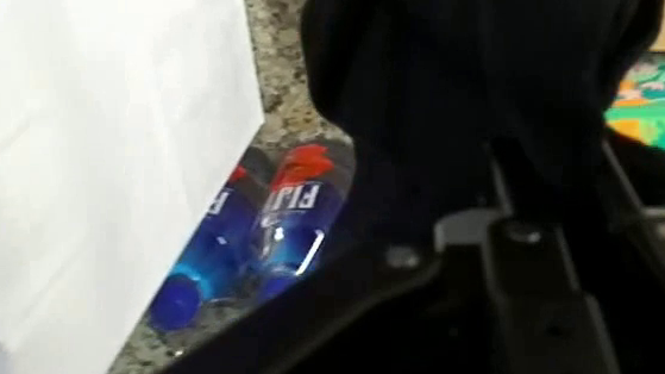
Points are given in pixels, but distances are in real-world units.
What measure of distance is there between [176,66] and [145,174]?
0.080m

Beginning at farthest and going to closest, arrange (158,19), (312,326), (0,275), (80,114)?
(158,19)
(80,114)
(0,275)
(312,326)

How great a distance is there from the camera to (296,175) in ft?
2.184

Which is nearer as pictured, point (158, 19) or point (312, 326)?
point (312, 326)

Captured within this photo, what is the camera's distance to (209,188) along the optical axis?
0.619m

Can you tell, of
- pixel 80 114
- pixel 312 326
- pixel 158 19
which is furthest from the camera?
pixel 158 19

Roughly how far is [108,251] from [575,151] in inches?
15.04

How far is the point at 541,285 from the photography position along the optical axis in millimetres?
112

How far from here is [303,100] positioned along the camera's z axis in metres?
0.700

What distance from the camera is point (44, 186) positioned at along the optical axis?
17.11 inches

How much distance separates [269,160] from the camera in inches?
28.52

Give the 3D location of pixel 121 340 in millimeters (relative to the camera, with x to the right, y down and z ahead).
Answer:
(-118, 85, 510)

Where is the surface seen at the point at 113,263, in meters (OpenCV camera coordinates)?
(-0.120, 0.042, 0.498)

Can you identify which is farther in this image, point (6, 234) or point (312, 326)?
point (6, 234)

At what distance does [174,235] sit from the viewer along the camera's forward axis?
1.863 feet

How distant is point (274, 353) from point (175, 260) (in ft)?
1.560

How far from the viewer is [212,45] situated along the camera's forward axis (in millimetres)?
615

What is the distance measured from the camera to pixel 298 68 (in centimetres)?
68.6

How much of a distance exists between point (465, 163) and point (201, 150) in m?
0.451

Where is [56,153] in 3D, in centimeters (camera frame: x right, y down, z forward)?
(-13.6, -1.8, 44.5)

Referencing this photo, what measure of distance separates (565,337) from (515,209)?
44mm

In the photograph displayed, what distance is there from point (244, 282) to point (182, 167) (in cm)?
12.0
